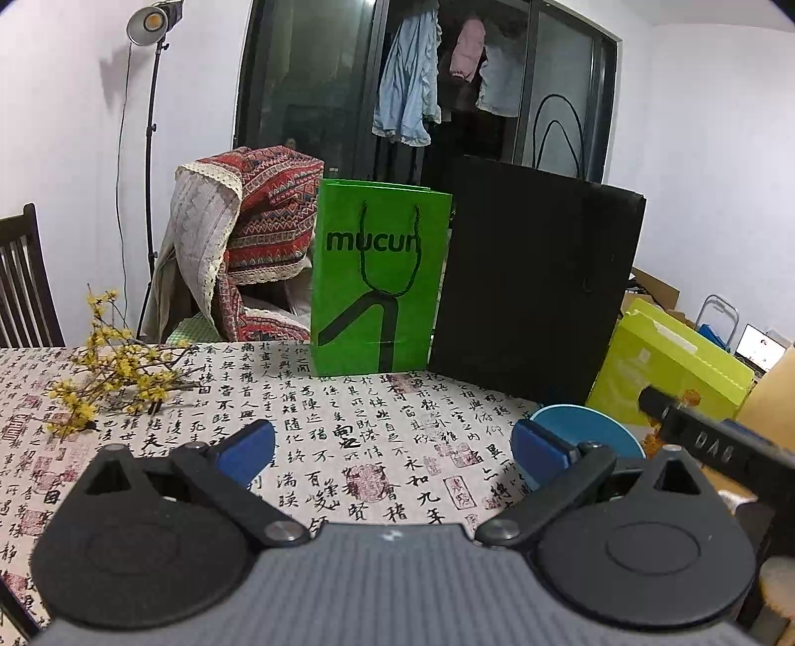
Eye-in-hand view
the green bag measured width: 18.1 centimeters
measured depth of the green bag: 48.5 centimeters
